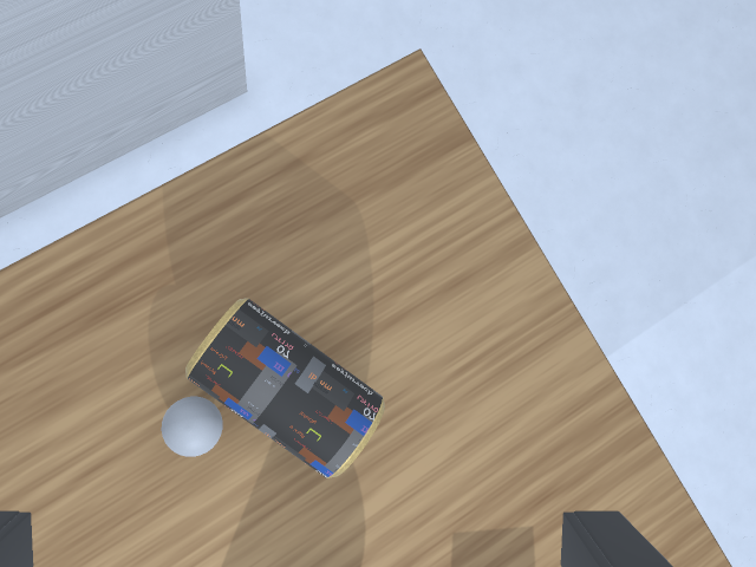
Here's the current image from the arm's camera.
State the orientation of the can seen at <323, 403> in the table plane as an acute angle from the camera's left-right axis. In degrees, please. About 36°
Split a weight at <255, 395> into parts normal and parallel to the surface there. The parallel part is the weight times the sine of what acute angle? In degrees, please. About 26°
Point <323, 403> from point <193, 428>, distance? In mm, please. About 87 mm
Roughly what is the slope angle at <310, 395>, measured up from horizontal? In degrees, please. About 10°
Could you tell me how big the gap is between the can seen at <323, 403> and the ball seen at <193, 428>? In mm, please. About 6 mm
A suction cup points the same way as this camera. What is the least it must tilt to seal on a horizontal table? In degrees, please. About 11°
